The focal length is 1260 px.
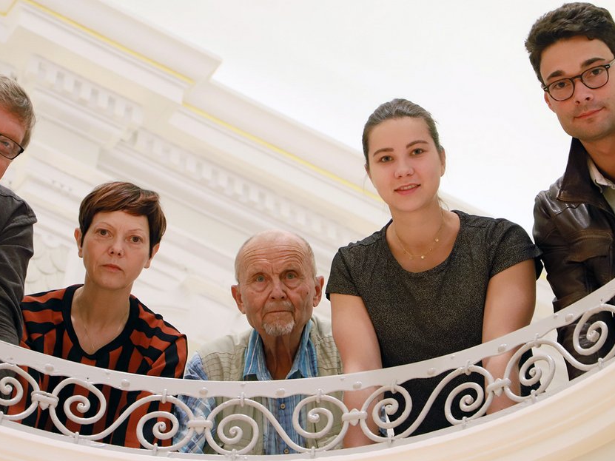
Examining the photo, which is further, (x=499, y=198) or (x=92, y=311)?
(x=499, y=198)

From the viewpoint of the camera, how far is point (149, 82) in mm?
9284

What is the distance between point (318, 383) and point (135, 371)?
736mm

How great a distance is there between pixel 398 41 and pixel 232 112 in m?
2.35

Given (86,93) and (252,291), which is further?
(86,93)

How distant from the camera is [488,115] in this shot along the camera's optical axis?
38.8 feet

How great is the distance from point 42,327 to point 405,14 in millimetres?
7284

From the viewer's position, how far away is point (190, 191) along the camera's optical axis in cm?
947

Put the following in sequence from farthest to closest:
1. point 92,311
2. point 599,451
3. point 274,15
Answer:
1. point 274,15
2. point 92,311
3. point 599,451

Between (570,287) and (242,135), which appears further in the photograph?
(242,135)

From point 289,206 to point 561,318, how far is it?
5729mm

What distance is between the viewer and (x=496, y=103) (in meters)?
11.8

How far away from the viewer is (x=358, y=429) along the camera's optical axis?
4547 millimetres

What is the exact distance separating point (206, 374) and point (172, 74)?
490 centimetres

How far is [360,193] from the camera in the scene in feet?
32.8

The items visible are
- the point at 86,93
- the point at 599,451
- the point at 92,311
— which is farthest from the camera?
the point at 86,93

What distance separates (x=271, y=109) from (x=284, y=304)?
5067 millimetres

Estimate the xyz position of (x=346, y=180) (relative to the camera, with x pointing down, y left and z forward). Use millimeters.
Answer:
(-399, -311, 10025)

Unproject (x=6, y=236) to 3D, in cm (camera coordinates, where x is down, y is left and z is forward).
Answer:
(2, 111, 462)

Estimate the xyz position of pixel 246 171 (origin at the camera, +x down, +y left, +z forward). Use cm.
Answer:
(-46, 47, 971)

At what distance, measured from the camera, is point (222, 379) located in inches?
192

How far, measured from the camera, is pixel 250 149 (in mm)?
9708

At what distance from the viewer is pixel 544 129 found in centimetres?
1196
